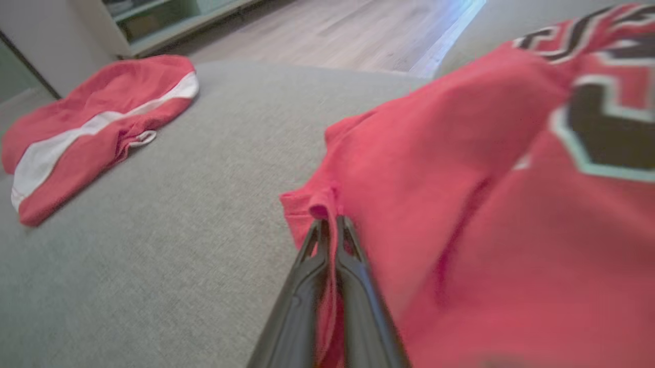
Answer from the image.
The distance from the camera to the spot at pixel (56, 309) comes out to 6 in.
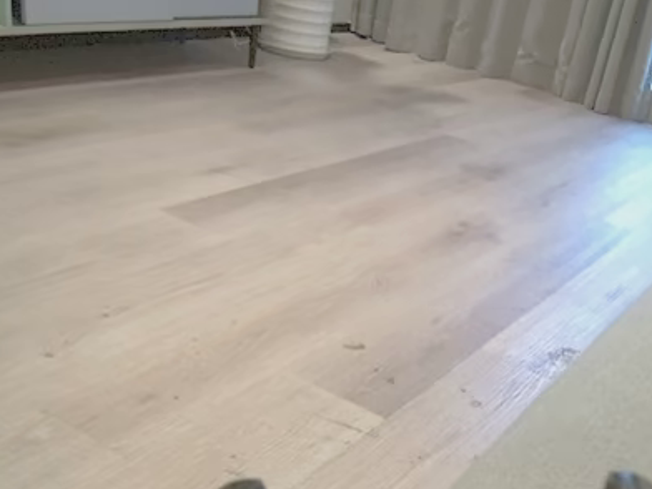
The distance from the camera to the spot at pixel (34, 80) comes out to 96 in.
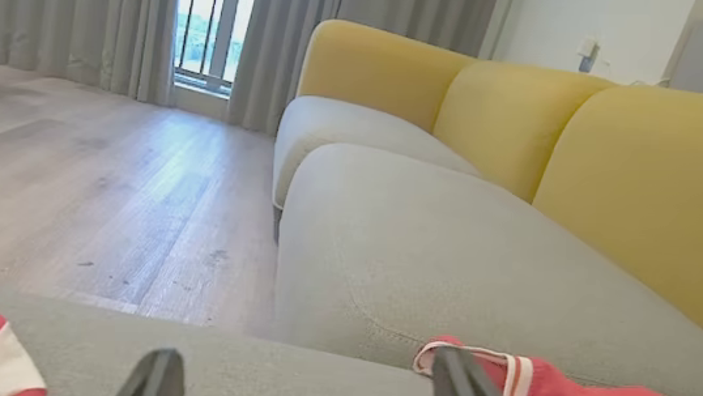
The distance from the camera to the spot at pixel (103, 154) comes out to 88 in.
